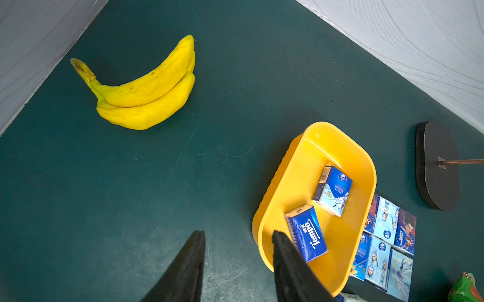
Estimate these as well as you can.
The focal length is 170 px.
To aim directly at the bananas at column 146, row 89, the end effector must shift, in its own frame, up.
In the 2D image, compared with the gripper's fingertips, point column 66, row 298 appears lower.
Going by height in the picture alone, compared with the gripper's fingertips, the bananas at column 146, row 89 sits higher.
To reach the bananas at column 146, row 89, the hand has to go left.
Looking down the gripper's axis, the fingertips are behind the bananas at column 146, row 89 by 7.1 inches.
